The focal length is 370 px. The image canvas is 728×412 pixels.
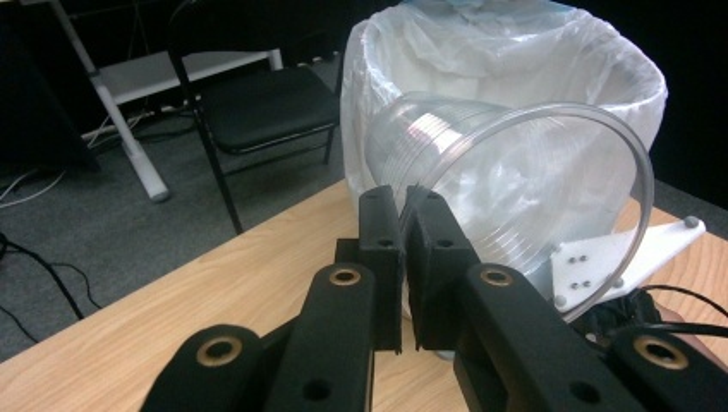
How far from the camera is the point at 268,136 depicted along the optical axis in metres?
1.002

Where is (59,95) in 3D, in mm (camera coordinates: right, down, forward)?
(-1323, -483, 1604)

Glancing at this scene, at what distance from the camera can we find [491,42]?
32.9 centimetres

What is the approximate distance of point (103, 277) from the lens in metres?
1.237

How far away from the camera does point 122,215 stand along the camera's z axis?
145.2 cm

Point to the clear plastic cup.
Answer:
(515, 198)

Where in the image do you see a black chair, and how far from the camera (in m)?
(258, 103), 1.101 m

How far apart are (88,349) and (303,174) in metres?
1.243

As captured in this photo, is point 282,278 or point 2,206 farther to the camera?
point 2,206

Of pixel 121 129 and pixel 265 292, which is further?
pixel 121 129

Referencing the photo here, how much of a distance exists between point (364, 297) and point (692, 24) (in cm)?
142.7

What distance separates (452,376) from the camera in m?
0.332

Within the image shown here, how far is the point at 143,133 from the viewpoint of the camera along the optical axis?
189.4cm

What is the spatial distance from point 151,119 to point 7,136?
66.7 cm

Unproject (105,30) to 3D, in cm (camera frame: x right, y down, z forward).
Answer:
(-105.8, -72.2, 151.2)

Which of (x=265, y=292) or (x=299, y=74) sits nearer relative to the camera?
(x=265, y=292)

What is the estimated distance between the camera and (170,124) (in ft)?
6.403

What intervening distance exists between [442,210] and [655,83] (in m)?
0.207

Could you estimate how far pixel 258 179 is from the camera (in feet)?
5.113

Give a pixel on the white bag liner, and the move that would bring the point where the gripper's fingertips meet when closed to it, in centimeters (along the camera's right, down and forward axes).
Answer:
(505, 78), offset (12.4, -12.9, 23.8)
